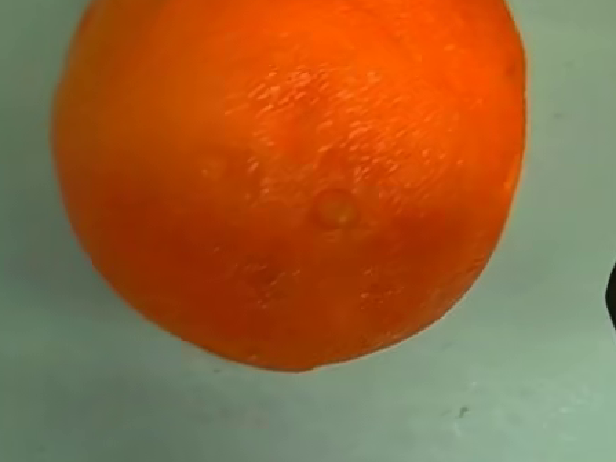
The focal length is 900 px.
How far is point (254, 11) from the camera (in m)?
0.12
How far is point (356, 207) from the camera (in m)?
0.12
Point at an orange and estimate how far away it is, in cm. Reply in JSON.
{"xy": [291, 120], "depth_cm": 12.2}
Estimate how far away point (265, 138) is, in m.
0.12
